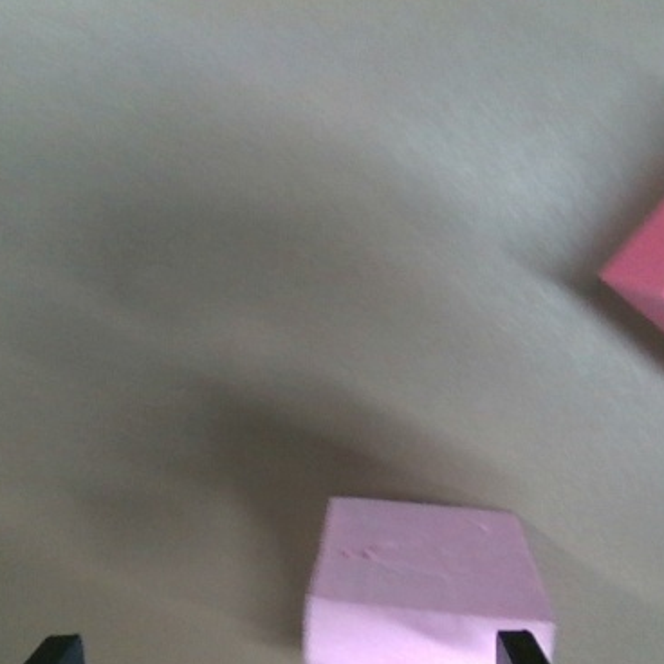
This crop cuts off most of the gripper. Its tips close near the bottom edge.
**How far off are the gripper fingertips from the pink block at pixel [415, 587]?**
Approx. 34 millimetres

